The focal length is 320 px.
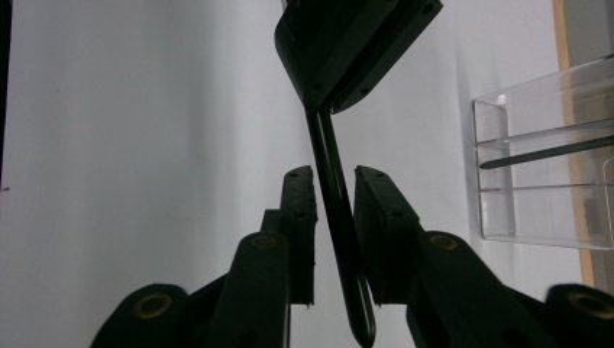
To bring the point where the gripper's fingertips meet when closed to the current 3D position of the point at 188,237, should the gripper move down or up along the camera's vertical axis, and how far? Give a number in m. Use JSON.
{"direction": "down", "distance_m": 0.024}

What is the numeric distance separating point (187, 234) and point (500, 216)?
0.242 metres

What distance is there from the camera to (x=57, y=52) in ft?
0.433

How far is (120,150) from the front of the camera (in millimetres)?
141

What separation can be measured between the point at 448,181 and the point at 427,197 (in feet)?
0.097

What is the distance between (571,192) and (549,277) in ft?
0.535

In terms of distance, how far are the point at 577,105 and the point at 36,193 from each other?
0.314 meters

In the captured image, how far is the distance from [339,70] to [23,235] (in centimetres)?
13.4

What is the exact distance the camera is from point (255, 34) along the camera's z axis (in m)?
0.181

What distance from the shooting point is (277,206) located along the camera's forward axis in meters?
0.177

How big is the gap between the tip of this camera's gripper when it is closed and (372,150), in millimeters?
115

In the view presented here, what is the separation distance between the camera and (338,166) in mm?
82

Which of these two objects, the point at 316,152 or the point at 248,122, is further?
the point at 248,122

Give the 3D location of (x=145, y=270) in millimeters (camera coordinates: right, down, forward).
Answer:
(-72, 44, 141)

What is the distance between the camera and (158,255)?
14.4cm

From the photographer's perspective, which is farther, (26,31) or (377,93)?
(377,93)

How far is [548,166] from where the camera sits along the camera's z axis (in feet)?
0.752

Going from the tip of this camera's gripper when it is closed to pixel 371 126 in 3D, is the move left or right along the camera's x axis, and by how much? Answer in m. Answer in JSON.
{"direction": "right", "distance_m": 0.037}

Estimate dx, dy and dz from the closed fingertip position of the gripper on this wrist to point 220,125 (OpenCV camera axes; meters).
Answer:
(-0.054, -0.032, 0.053)

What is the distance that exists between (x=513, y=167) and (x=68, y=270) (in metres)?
0.293

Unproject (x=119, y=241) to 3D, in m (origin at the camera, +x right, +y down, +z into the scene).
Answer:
(-0.082, 0.030, 0.137)

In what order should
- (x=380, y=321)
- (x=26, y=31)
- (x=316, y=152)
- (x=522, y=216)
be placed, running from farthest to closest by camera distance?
(x=522, y=216) → (x=380, y=321) → (x=26, y=31) → (x=316, y=152)

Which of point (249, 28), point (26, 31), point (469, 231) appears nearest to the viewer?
point (26, 31)

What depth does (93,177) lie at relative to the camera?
0.134 meters

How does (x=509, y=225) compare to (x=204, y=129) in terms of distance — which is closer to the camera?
(x=204, y=129)

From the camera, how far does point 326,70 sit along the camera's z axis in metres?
0.079

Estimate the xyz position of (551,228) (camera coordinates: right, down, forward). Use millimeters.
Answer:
(178, 40, 227)
